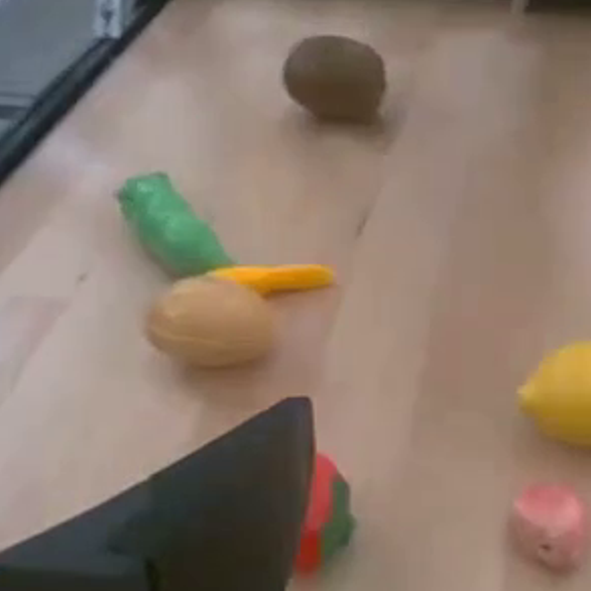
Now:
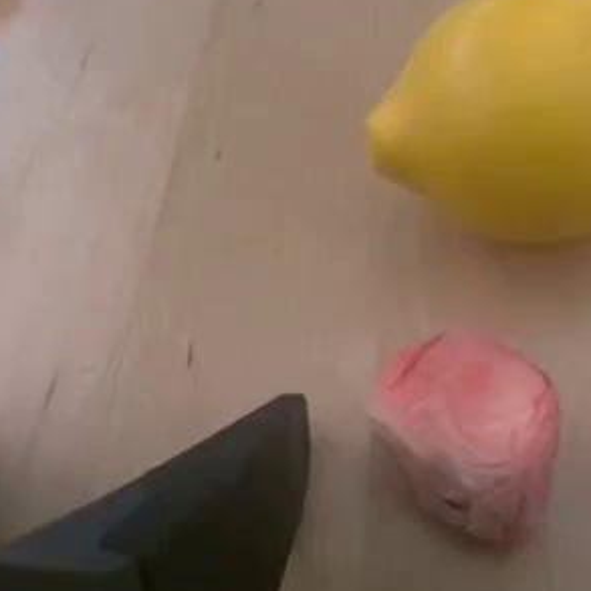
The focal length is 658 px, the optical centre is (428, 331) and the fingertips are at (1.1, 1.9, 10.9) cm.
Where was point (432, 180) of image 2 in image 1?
[545, 417]
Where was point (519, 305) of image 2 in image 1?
[576, 471]
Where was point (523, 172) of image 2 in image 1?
[581, 419]
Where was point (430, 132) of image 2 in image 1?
[545, 399]
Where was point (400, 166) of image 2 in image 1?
[531, 410]
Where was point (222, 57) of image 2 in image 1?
[440, 337]
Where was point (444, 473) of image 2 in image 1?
[544, 533]
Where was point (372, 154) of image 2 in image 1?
[519, 404]
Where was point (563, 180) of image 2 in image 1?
out of view
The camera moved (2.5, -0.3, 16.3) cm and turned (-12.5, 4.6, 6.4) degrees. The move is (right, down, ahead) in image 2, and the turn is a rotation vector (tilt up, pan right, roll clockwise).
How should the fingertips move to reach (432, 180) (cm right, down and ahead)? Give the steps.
Same point in image 1: (545, 417)
Lens distortion: small
With the camera's turn undone = (545, 417) rotated by (12.5, -4.6, -6.4) degrees = (492, 262)
Shift in y = 262 - 180 = 82 px
Pixels from centre = 262 - 331 = -69 px
Depth = (focal length * move down - pixels from centre * move ahead) / shift = (658 * (-0.3) - (-69) * 16.3) / 82 = (-197.4 - (-1124.7)) / 82 = 927.3 / 82 = 11.3 cm
Right of the camera = (x - centre x) * depth / focal length = (432 - 428) * 11.3 / 658 = 0.1 cm
Down from the camera = (y - centre y) * depth / focal length = (180 - 331) * 11.3 / 658 = -2.6 cm
From the fingertips = (right, down, depth) - fingertips = (0.1, -2.6, 11.3) - (1.1, 1.9, 10.9) = (-1.0, -4.5, 0.4) cm
Between the fingers? no
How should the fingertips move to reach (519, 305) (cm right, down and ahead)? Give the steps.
Same point in image 1: (576, 471)
Lens distortion: small
With the camera's turn undone = (576, 471) rotated by (12.5, -4.6, -6.4) degrees = (525, 311)
Shift in x = 525 - 519 = 6 px, too small to triangulate
Depth ~ 12.3 cm
Right of the camera = (x - centre x) * depth / focal length = (519 - 428) * 12.3 / 658 = 1.7 cm
Down from the camera = (y - centre y) * depth / focal length = (305 - 331) * 12.3 / 658 = -0.5 cm
From the fingertips = (right, down, depth) - fingertips = (1.7, -0.5, 12.3) - (1.1, 1.9, 10.9) = (0.6, -2.4, 1.4) cm
Between the fingers? no
